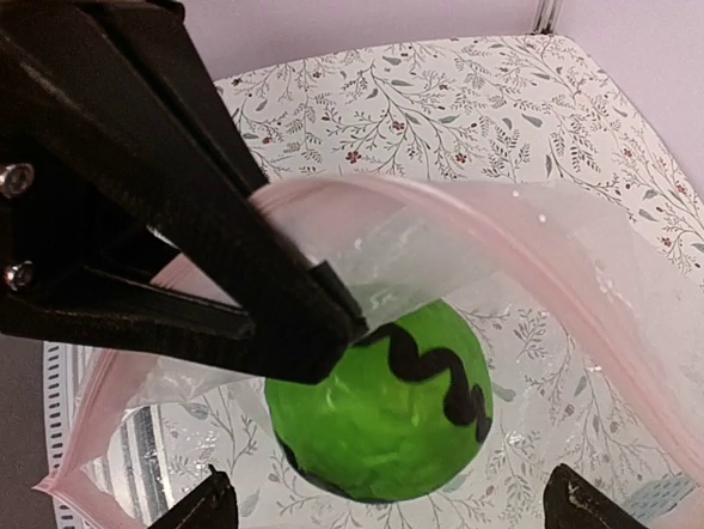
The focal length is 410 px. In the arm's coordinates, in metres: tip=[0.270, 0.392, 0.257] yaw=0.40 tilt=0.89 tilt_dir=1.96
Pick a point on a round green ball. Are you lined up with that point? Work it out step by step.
Round green ball: pixel (380, 401)
Where the gripper would land if lowered straight down: (388, 488)
Gap right in the image ≈ -0.002 m
Gap up in the image ≈ 0.027 m
Image right, in the arm's axes = (cos(yaw), sin(yaw)) = (cos(0.40), sin(0.40)) = (0.921, 0.389)
Image up, in the arm's axes = (-sin(yaw), cos(yaw)) = (-0.389, 0.921)
Move = gap right × image right + gap up × image up = -0.002 × (0.921, 0.389) + 0.027 × (-0.389, 0.921) = (-0.012, 0.024) m
Goal = tip + move = (0.270, 0.392) + (-0.012, 0.024) = (0.258, 0.416) m
Length of the move = √((-0.012)² + 0.024²) = 0.027 m
Lined up (within 0.02 m)? 0.027 ≥ 0.02, so no
